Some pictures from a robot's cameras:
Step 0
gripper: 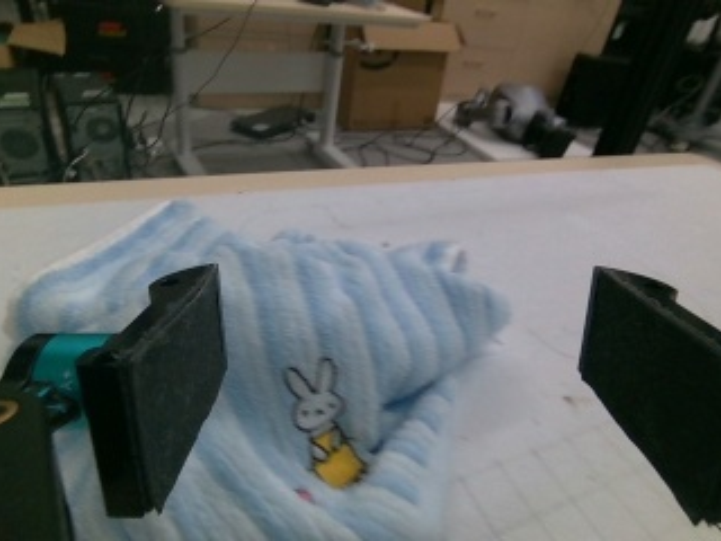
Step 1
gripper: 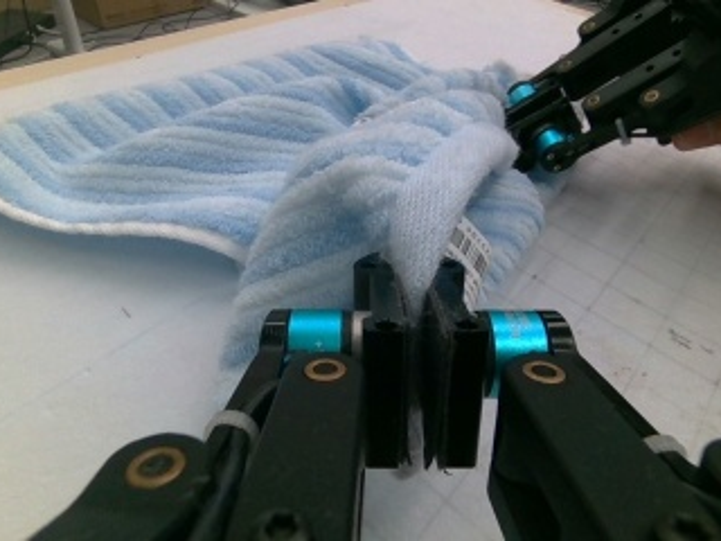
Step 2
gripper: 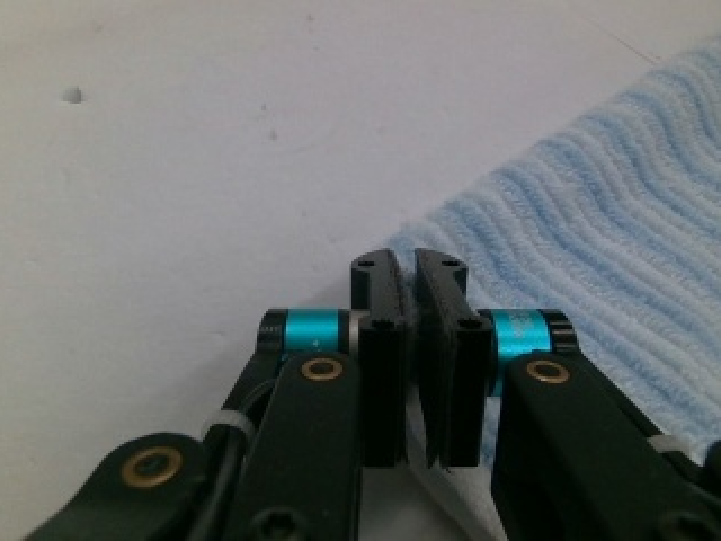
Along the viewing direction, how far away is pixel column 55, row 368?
Approximately 10.0 cm
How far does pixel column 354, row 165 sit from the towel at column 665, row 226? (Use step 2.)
Approximately 8.9 cm
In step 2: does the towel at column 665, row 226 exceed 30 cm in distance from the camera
No
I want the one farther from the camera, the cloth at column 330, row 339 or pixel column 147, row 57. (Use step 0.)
Pixel column 147, row 57
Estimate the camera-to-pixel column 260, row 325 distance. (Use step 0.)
Approximately 17.7 cm
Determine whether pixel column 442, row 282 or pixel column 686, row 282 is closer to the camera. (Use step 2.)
Pixel column 442, row 282
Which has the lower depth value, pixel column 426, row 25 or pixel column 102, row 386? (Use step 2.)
Pixel column 102, row 386
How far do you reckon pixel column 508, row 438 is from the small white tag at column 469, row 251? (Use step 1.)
Approximately 7.1 cm
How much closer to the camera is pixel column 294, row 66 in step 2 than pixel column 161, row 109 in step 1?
5.9 cm
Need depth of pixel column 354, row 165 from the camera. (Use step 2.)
Approximately 14.2 cm
